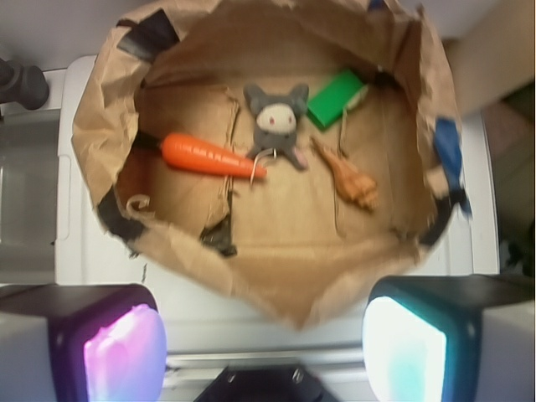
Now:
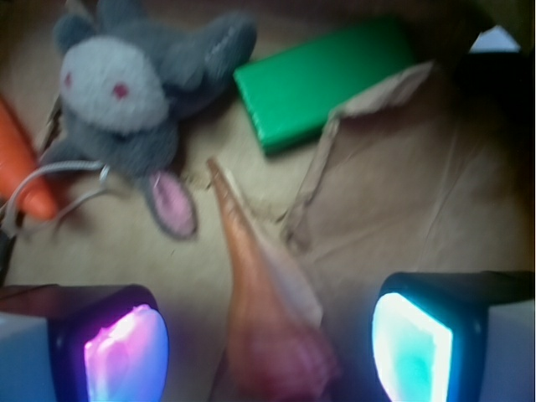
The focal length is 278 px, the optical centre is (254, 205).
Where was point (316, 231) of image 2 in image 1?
[349, 150]
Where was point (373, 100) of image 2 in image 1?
[355, 102]
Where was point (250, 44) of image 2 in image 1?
[308, 93]
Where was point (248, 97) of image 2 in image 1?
[313, 112]
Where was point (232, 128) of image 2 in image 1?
[305, 125]
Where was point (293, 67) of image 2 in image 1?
[324, 97]
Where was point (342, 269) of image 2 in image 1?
[362, 160]
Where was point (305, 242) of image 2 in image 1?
[347, 155]
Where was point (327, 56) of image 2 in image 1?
[333, 90]
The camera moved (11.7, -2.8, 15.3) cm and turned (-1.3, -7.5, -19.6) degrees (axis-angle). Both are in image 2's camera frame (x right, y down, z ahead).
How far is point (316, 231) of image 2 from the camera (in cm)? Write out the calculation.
Match in image 1: (349, 150)
Lens distortion: small
Corrected for the turn = (349, 150) rotated by (1.3, 7.5, 19.6) degrees = (407, 184)
Disparity in x = 407 - 316 = 91 px
Pixels from centre = 407 - 254 = 153 px
Depth = (focal length × move right - pixels from centre × move ahead) / disparity = (278 × 11.7 - 153 × 15.3) / 91 = (3252.6 - 2340.9) / 91 = 911.7 / 91 = 10.0 cm
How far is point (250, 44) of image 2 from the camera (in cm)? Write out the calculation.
Match in image 1: (308, 93)
Lens distortion: small
Corrected for the turn = (308, 93) rotated by (1.3, 7.5, 19.6) degrees = (385, 113)
Disparity in x = 385 - 250 = 135 px
Pixels from centre = 385 - 254 = 131 px
Depth = (focal length × move right - pixels from centre × move ahead) / disparity = (278 × 11.7 - 131 × 15.3) / 135 = (3252.6 - 2004.3) / 135 = 1248.3 / 135 = 9.2 cm
